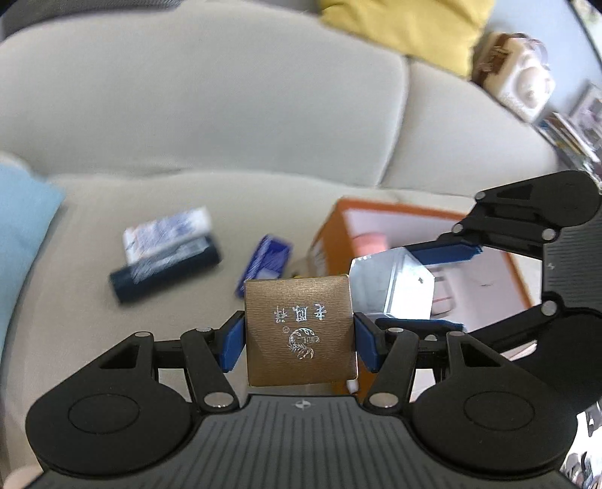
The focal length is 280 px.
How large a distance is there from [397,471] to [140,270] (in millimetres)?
294

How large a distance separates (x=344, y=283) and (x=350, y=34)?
473mm

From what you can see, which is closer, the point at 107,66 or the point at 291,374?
the point at 291,374

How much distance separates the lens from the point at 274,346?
0.120 m

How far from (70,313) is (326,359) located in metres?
0.297

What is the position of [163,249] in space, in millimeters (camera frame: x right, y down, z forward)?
(-159, -3, 291)

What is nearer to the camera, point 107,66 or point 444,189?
point 107,66

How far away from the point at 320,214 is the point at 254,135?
168 millimetres

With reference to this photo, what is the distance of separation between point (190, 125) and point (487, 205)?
410mm

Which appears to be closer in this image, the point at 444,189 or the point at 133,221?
the point at 133,221

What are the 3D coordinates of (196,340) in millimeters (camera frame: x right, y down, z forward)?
(-37, 31, 88)

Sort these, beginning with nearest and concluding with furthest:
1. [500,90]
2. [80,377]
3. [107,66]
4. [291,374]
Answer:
[80,377], [291,374], [107,66], [500,90]

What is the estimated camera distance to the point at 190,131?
0.387 metres

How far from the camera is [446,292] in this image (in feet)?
1.212

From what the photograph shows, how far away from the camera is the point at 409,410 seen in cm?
5.7

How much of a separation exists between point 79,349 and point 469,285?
1.799 feet

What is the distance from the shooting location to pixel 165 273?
0.272 meters

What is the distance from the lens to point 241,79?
1.188 feet

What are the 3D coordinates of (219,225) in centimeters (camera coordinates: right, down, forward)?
(-11.1, -3.5, 36.2)

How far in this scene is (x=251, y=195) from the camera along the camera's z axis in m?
0.415

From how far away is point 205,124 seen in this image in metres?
0.389

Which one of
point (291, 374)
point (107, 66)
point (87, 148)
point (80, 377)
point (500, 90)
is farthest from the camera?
point (500, 90)

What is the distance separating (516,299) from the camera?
31.4 cm
